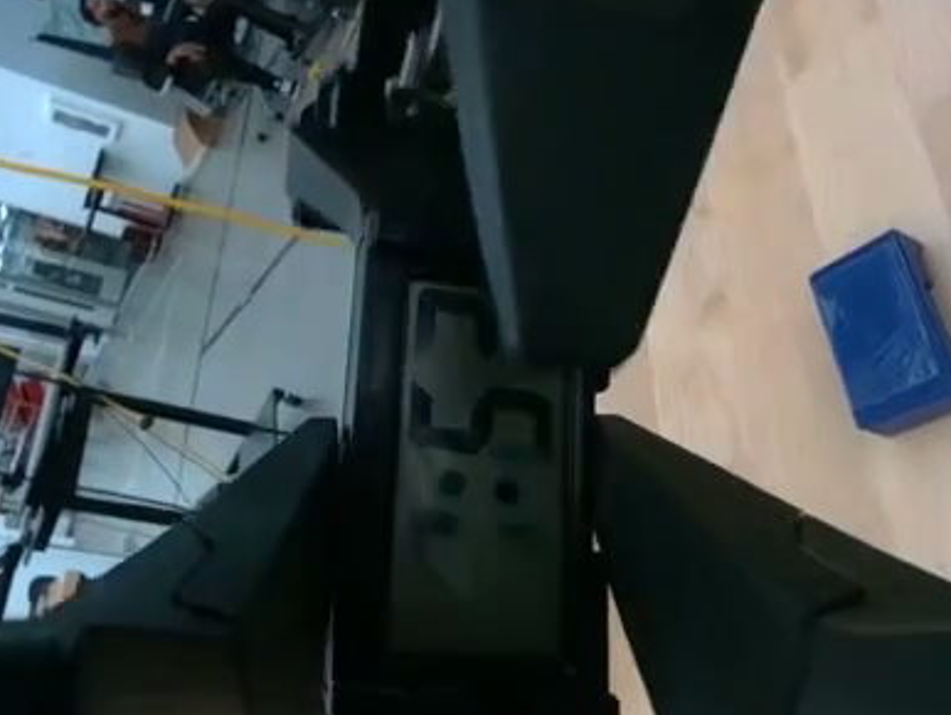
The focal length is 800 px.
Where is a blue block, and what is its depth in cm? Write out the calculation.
Position in the image: (898, 331)
Edges: (851, 251), (926, 423)
Size in pixels = √((926 - 851)² + (423 - 251)²) = 188 px
Actual size ≈ 6.3 cm
Depth = focal length × actual size / size in pixels = 800 × 6.3 / 188 = 26.8 cm
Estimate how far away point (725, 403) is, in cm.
33.5
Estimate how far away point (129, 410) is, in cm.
343.4
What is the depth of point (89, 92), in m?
5.427
